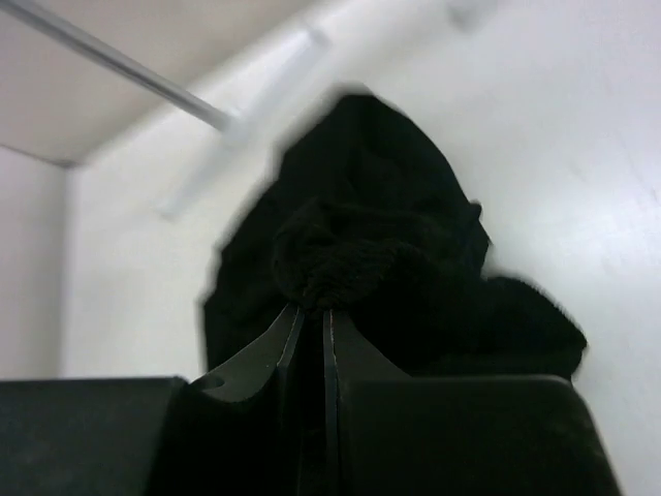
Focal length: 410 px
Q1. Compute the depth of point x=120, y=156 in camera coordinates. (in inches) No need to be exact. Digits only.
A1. 30

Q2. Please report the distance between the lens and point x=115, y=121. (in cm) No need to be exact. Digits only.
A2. 80

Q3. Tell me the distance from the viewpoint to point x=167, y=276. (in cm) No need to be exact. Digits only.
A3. 62

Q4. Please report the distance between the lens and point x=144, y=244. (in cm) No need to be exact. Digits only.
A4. 67

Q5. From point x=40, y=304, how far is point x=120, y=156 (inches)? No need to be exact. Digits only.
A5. 14

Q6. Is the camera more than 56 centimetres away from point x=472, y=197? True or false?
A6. False.

